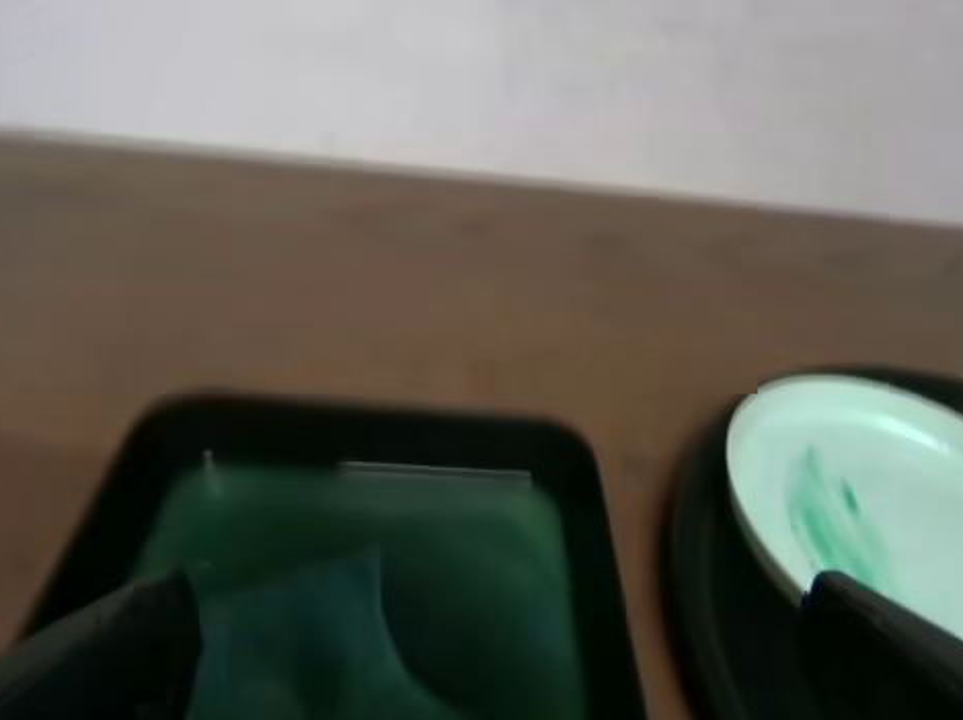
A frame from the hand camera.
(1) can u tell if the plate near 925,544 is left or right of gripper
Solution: right
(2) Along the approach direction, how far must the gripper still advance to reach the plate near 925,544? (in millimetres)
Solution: around 174 millimetres
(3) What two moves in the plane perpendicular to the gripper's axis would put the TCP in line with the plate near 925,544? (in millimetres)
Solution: right: 201 millimetres, then down: 139 millimetres
